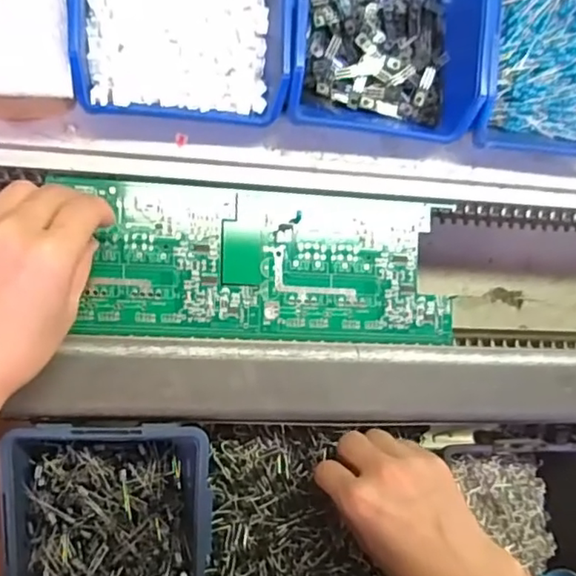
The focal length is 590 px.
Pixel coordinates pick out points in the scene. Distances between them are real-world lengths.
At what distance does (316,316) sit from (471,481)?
163mm

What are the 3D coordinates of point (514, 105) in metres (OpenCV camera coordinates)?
(0.147, -0.116, 0.418)

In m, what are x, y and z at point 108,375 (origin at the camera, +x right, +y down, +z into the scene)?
(-0.108, 0.053, 0.339)

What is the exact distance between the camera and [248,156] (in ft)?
1.252

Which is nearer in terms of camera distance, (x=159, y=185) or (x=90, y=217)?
(x=90, y=217)

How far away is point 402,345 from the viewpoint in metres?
0.395

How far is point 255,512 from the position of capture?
1.293ft

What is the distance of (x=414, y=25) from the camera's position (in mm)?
400

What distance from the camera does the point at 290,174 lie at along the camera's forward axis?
15.30 inches

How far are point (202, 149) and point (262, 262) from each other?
0.259ft

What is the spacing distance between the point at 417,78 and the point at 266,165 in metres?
0.109

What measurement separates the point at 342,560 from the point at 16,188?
0.314 m

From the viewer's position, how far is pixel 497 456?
422mm

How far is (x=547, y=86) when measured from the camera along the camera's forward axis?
16.47 inches

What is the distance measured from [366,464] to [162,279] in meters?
0.170

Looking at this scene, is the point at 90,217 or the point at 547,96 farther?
the point at 547,96

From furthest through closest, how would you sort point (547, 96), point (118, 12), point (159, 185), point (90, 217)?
point (547, 96)
point (159, 185)
point (118, 12)
point (90, 217)

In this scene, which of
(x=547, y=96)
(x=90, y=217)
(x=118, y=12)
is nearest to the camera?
(x=90, y=217)

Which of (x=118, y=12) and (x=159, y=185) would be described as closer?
(x=118, y=12)

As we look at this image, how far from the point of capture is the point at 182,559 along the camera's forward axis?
35.5 centimetres

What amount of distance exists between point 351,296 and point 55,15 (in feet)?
0.761

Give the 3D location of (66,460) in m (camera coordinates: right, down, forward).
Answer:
(-0.139, 0.109, 0.348)

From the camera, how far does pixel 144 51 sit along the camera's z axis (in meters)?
0.345
